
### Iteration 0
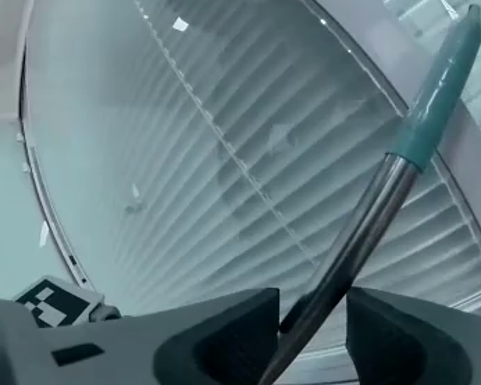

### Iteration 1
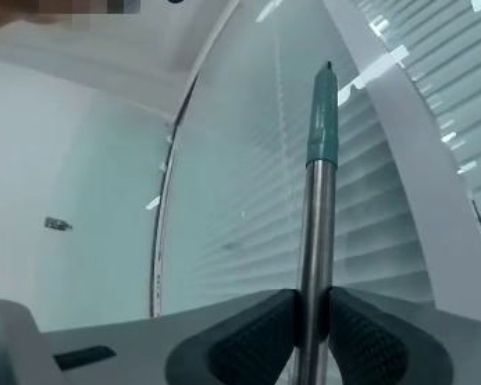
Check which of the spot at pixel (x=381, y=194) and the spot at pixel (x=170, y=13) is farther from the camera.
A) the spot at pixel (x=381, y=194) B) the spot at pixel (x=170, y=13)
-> B)
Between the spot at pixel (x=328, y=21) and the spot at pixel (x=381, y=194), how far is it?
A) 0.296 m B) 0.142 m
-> A)
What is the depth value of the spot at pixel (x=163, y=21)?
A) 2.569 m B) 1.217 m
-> A)
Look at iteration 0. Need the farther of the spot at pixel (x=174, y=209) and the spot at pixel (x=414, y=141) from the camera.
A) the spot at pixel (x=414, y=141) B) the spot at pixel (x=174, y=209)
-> B)
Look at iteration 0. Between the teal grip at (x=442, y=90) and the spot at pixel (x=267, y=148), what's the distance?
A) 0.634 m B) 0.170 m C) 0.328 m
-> B)
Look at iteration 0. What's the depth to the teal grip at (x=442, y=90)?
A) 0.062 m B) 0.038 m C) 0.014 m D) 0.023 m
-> A)
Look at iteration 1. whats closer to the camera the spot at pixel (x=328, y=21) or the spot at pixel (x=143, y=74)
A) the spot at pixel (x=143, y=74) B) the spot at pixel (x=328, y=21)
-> B)
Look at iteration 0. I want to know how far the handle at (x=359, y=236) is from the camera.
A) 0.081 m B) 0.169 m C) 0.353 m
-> A)
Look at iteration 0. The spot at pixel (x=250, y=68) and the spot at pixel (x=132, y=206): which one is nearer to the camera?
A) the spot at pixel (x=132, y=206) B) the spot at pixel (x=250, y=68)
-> B)
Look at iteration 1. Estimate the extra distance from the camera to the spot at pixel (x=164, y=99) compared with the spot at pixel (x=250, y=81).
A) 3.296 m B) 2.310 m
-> B)
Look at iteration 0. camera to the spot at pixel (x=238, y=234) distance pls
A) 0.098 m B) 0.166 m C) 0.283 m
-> C)
